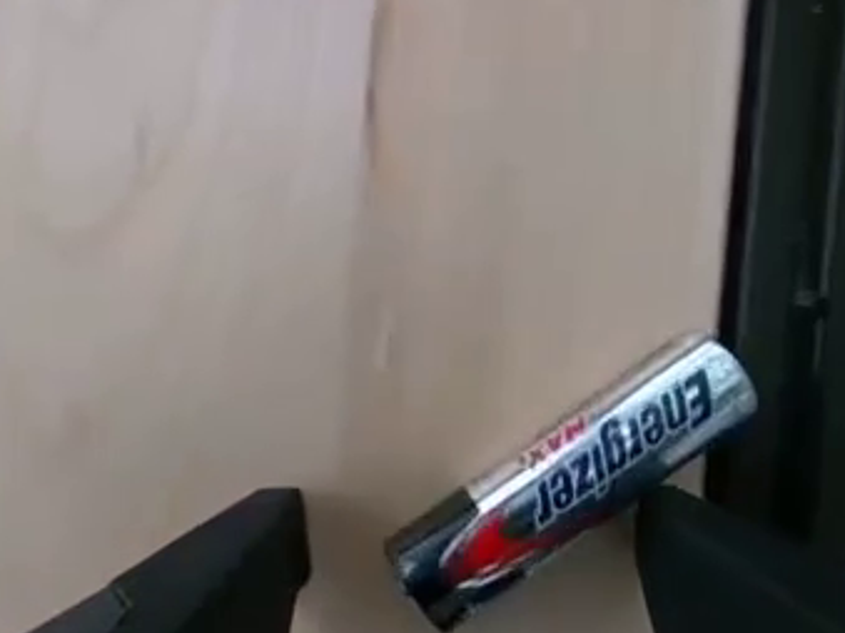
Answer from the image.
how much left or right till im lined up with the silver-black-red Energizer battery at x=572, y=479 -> 1.1 centimeters to the right
